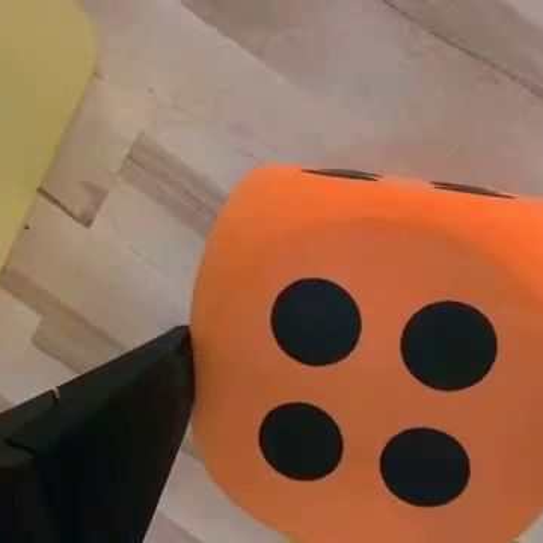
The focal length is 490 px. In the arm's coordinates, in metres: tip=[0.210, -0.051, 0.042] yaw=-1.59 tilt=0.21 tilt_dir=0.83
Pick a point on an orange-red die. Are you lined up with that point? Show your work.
Orange-red die: at (391, 322)
Going straight down, the gripper lands at: (391, 355)
Error right in the picture ≈ 0.001 m
Error up in the picture ≈ 0.013 m
Picture right, in the arm's axes = (cos(yaw), sin(yaw)) = (cos(-1.59), sin(-1.59)) = (-0.019, -1.000)
Picture up, in the arm's axes = (-sin(yaw), cos(yaw)) = (1.000, -0.019)
Move = error right · picture right + error up · picture up = 0.001 · (-0.019, -1.000) + 0.013 · (1.000, -0.019) = (0.013, -0.001) m
Target = tip + move = (0.210, -0.051) + (0.013, -0.001) = (0.223, -0.052) m
Length of the move = √(0.013² + (-0.001)²) = 0.013 m
Lined up (within 0.02 m)? 0.013 < 0.02, so yes
